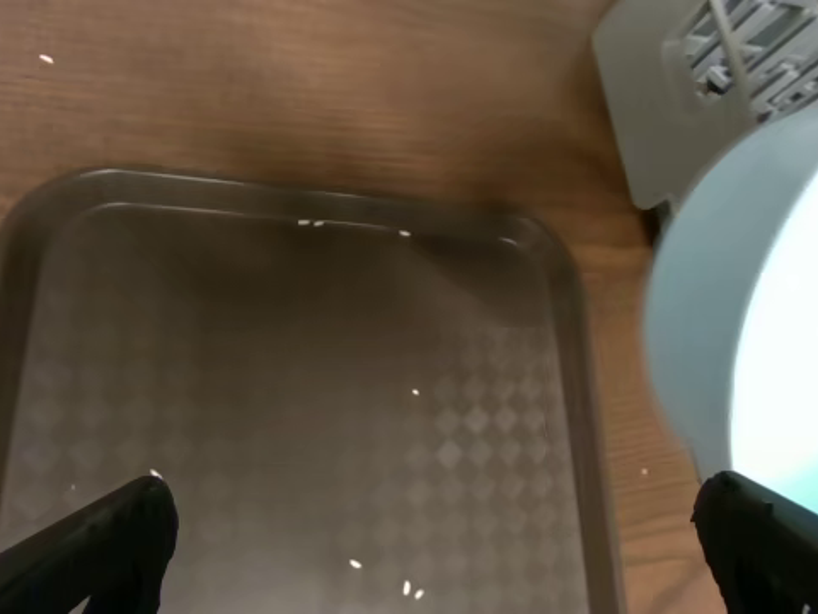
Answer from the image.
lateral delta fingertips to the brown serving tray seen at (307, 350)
2.6 in left
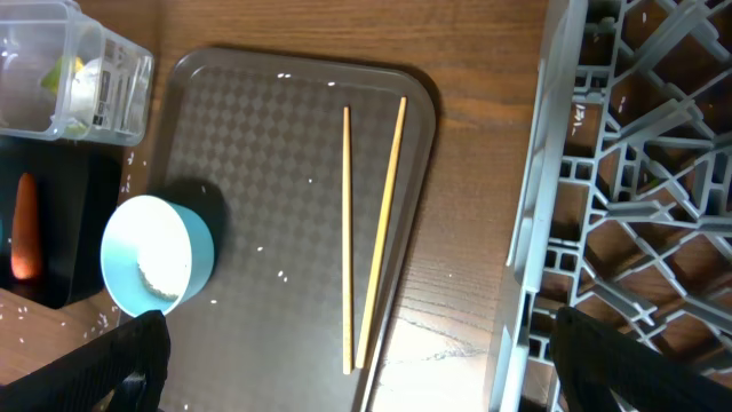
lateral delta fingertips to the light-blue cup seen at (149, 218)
9.0 in left
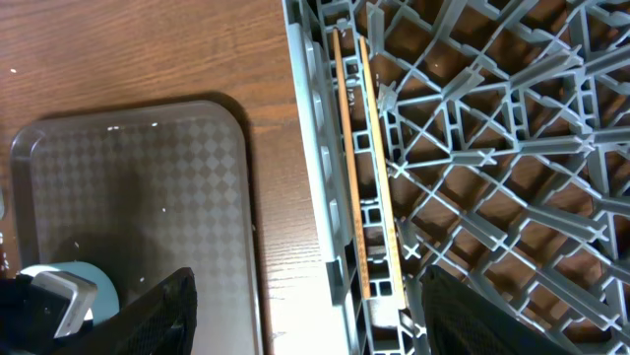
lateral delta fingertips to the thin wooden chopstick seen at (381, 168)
2.3 in right
